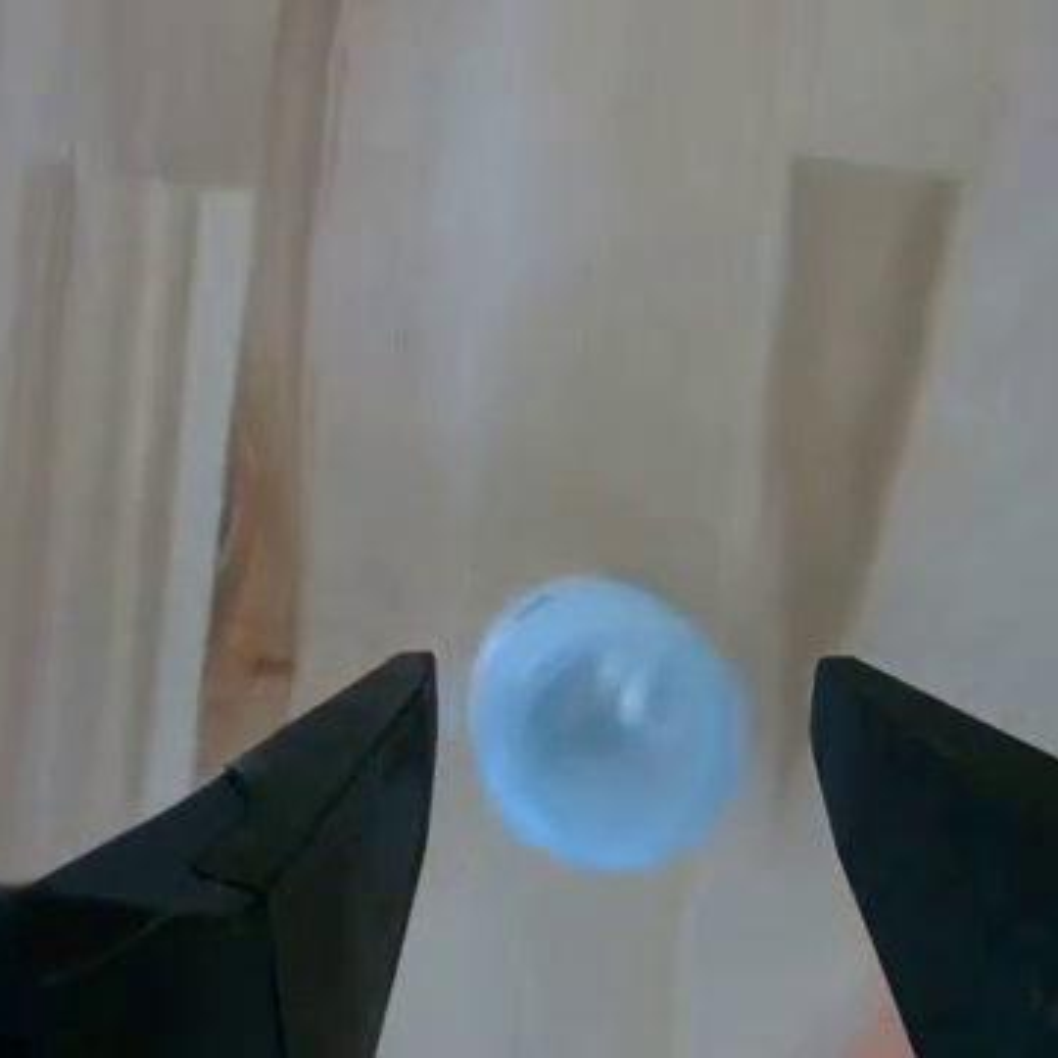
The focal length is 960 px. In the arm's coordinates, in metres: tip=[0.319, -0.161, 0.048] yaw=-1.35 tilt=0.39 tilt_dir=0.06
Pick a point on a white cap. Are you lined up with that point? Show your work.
White cap: pixel (606, 724)
Spot straight below the gripper: (644, 703)
Gap right in the picture ≈ -0.005 m
Gap up in the picture ≈ -0.002 m
Picture right, in the arm's axes = (cos(yaw), sin(yaw)) = (cos(-1.35), sin(-1.35)) = (0.219, -0.976)
Picture up, in the arm's axes = (-sin(yaw), cos(yaw)) = (0.976, 0.219)
Move = gap right × picture right + gap up × picture up = -0.005 × (0.219, -0.976) + (-0.002) × (0.976, 0.219) = (-0.003, 0.004) m
Target = tip + move = (0.319, -0.161) + (-0.003, 0.004) = (0.316, -0.157) m
Length of the move = √((-0.003)² + 0.004²) = 0.005 m
Lined up (within 0.02 m)? 0.005 < 0.02, so yes
